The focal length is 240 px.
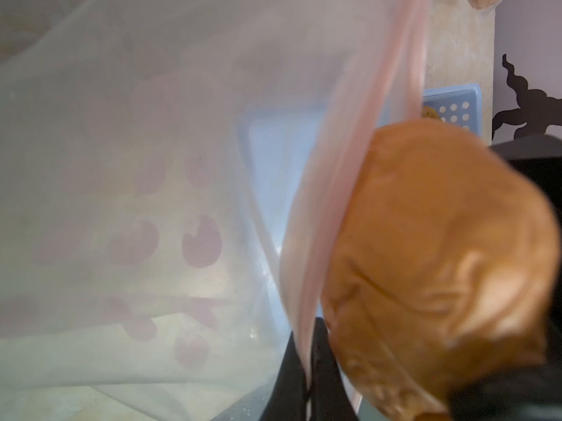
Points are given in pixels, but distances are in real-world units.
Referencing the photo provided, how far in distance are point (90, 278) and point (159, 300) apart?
0.05 m

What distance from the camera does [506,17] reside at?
0.46 m

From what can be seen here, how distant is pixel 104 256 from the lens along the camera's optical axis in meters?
0.20

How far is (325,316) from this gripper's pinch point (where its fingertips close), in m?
0.02

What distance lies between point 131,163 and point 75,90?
5.5 centimetres

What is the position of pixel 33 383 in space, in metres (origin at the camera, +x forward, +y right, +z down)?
(0.196, -0.177, 0.117)

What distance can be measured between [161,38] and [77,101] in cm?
7.6

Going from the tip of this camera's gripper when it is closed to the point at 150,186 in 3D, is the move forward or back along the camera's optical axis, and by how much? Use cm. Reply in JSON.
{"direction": "forward", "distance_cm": 11.2}

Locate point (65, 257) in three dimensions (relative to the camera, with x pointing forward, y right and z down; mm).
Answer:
(192, -156, 32)

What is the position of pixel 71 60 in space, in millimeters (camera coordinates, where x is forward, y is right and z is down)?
(177, -144, -98)

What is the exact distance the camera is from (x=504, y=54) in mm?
477

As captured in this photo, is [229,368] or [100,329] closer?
[100,329]

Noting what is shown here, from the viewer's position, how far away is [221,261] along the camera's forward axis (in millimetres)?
243

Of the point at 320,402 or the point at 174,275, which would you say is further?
the point at 174,275

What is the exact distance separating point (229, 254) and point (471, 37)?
1.809 ft

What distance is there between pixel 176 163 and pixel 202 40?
4.04 inches

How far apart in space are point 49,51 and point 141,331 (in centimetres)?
20.6

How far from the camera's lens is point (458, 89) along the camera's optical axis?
0.28 m

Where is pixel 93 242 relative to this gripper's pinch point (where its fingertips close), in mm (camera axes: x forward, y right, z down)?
(101, -152, -25)

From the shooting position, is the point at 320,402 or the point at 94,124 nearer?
the point at 320,402

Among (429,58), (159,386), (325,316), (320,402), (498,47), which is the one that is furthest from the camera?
(498,47)

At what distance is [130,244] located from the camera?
0.21 metres

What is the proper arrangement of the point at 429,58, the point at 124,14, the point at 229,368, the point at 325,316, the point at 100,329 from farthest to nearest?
1. the point at 429,58
2. the point at 229,368
3. the point at 100,329
4. the point at 124,14
5. the point at 325,316

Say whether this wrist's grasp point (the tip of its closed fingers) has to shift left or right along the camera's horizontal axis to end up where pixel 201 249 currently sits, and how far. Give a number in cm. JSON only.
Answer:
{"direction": "left", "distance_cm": 8.4}

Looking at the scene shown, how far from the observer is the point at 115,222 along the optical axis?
202mm

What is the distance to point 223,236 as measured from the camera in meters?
0.24

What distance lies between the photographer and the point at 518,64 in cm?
45.8
